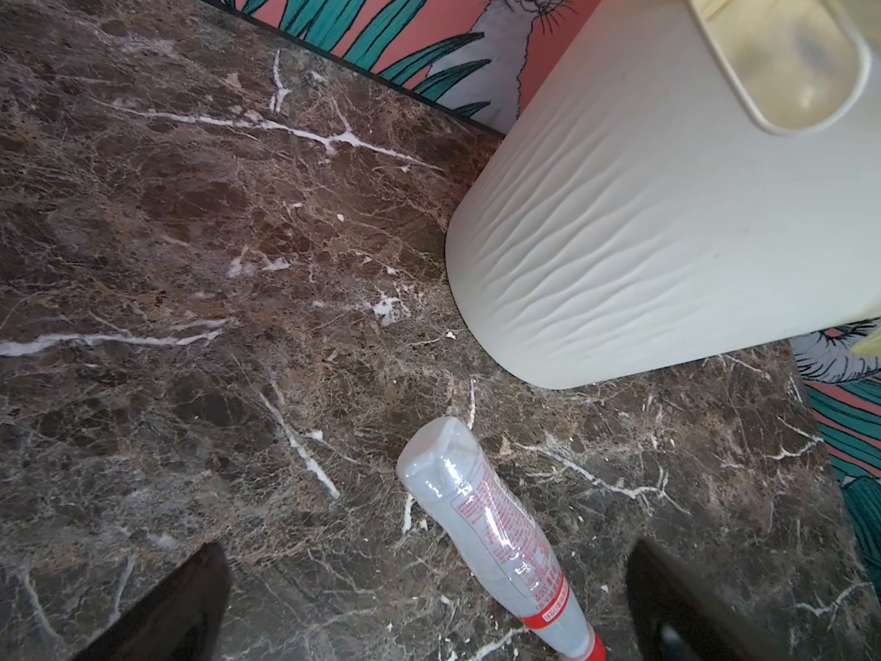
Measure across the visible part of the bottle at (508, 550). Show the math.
Actual size ≈ 5.2 cm
Edge pixels: (475, 575), (541, 528)
Size in the image = sqrt((541 - 475)^2 + (575 - 528)^2) = 81 px
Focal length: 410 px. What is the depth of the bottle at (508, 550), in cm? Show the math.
Depth = focal length * actual size / size in the image = 410 * 5.2 / 81 = 26.3 cm
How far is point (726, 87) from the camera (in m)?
0.17
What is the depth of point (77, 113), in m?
0.28
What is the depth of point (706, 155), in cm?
17.9
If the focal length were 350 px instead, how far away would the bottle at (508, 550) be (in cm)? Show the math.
Depth = focal length * actual size / size in the image = 350 * 5.2 / 81 = 22.5 cm
